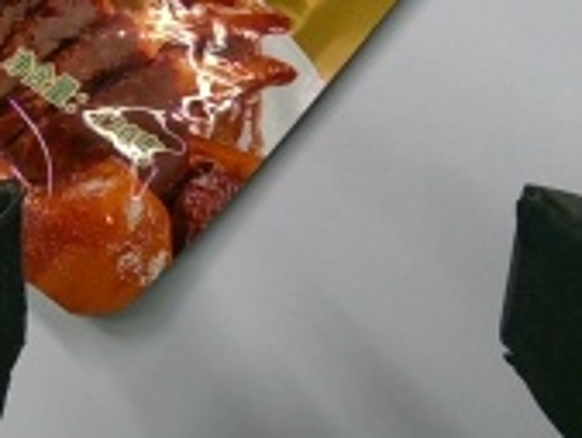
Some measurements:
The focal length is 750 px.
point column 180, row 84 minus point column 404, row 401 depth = 2.7cm
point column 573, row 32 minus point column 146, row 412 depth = 3.3cm
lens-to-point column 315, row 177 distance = 15.3cm
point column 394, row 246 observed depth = 14.5cm
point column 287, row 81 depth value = 16.1cm
